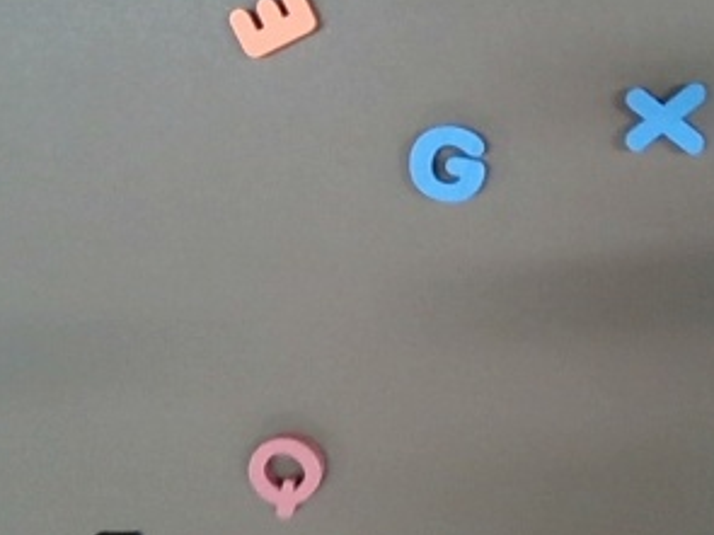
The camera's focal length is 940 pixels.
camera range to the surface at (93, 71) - 0.404 meters
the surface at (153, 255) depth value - 0.422 meters
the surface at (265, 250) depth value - 0.414 meters
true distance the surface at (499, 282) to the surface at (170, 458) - 0.172 meters
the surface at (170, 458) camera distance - 0.446 meters
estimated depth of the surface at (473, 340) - 0.412 meters
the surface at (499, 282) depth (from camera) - 0.404 meters
